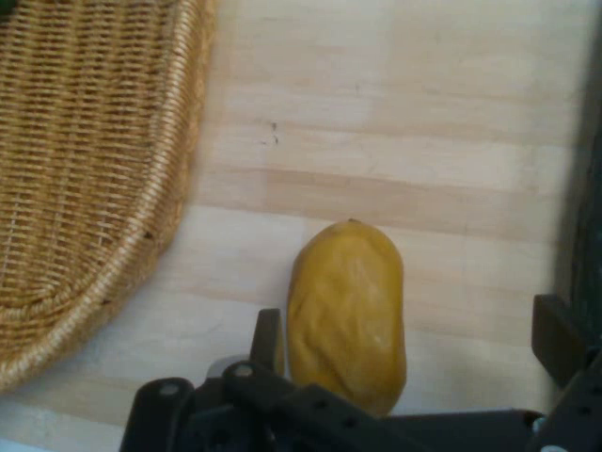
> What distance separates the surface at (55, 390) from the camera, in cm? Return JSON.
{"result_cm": 30.5}
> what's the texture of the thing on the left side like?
it has a woven, wicker-style texture.
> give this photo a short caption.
gripper near a yellow-brown oval object
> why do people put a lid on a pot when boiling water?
a lid traps heat so the water boils faster.
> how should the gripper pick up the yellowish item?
gently, without squeezing too hard
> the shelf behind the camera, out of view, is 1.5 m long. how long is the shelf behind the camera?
the shelf is 1.5 m long.
